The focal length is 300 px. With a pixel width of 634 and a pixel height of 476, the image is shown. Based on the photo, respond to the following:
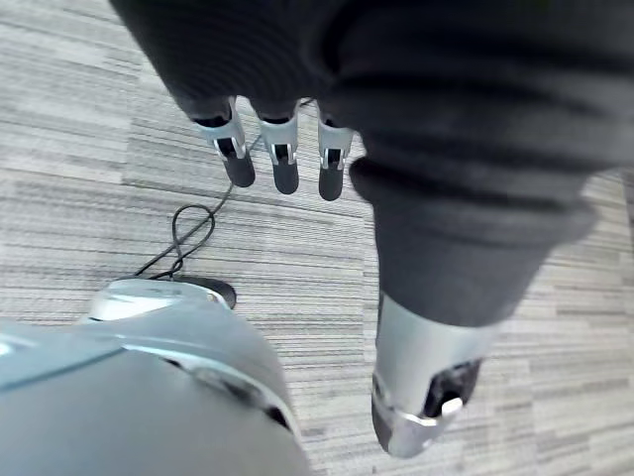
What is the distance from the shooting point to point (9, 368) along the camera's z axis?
0.344 ft

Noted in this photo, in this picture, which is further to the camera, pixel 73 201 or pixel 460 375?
pixel 73 201

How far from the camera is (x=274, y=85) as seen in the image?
70 millimetres

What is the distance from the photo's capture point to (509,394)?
2.377 ft

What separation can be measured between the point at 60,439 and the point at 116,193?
1.653ft

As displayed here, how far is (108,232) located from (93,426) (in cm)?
47.7

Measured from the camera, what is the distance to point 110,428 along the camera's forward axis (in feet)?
0.305

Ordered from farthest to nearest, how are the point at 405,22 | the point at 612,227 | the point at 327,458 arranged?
the point at 612,227 → the point at 327,458 → the point at 405,22

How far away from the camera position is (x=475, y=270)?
6.4 cm

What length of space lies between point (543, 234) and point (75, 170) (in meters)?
0.616

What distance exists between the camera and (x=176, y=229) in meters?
0.513

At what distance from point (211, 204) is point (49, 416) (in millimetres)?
483

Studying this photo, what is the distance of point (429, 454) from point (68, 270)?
2.465 feet

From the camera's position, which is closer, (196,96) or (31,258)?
(196,96)

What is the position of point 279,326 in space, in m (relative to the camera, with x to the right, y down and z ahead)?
(-0.081, 0.146, 0.552)

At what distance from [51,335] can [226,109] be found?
0.411 feet

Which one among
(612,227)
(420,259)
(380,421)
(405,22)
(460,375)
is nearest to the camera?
(405,22)

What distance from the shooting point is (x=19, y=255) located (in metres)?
0.433

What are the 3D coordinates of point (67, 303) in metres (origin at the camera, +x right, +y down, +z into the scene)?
(-0.379, 0.083, 0.444)

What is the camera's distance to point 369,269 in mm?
632

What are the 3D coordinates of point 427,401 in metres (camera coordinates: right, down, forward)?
(0.033, 0.049, 0.096)

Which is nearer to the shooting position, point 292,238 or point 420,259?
point 420,259

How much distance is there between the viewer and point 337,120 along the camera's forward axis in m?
0.070
